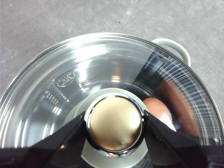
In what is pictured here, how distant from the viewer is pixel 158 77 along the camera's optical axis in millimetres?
224

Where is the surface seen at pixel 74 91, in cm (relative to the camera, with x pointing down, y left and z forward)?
(1.0, 5.8, 23.0)

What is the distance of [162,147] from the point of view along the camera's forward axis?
0.282 ft

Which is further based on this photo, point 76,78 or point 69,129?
point 76,78

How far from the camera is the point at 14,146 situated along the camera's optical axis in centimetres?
17.3

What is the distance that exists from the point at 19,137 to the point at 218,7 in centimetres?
52.7

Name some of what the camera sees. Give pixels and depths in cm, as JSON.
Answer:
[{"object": "egg", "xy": [158, 109], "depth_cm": 24.1}, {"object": "lid", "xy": [69, 80], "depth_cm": 21.8}]

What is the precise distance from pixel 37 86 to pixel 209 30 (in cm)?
40.8

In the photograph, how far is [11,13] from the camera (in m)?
0.393

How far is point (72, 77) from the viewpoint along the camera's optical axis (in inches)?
8.58

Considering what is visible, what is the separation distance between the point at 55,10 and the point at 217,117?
1.336 feet

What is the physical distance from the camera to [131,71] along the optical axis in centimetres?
23.3

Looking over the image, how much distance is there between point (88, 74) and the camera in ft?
0.745

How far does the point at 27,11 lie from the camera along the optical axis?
0.396m

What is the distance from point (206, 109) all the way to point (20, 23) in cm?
42.4

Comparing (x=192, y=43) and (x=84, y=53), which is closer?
(x=84, y=53)

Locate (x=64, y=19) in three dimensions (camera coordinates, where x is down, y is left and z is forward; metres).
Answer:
(-0.159, 0.121, 0.390)

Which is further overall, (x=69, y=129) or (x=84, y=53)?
(x=84, y=53)
